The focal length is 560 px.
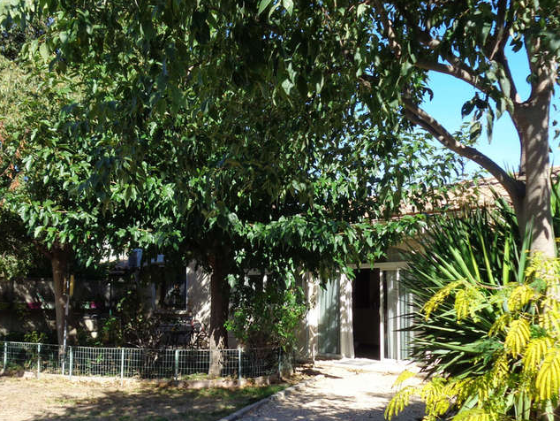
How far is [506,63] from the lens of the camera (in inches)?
180

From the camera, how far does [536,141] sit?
3.96 meters

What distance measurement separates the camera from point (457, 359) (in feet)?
13.1

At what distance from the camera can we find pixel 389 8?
5043 mm

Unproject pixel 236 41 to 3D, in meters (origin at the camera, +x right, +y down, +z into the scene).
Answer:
(-0.29, -1.11, 3.84)

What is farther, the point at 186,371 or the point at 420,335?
the point at 186,371

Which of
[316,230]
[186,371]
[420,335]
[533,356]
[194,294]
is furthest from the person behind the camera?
[194,294]

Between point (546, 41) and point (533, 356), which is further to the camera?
point (546, 41)

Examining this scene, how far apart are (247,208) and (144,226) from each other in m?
1.89

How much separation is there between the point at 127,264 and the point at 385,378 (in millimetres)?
8792

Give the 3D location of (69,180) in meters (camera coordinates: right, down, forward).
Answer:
(-3.25, -0.44, 8.75)

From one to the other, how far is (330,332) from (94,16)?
37.3 feet

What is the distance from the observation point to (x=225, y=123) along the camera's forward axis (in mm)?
5370

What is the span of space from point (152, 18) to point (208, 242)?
6963 millimetres

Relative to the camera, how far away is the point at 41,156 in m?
9.01

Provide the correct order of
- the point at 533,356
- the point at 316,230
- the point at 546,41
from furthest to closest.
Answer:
the point at 316,230, the point at 546,41, the point at 533,356

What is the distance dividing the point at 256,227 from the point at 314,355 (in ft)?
19.5

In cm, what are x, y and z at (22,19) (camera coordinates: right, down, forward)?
(-180, -132, 407)

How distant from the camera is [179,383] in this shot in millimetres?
10744

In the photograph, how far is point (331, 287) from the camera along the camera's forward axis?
46.8 feet

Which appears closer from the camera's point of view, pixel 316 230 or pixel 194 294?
pixel 316 230

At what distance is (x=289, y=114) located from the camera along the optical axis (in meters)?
5.42

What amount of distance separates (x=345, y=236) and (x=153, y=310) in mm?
5667
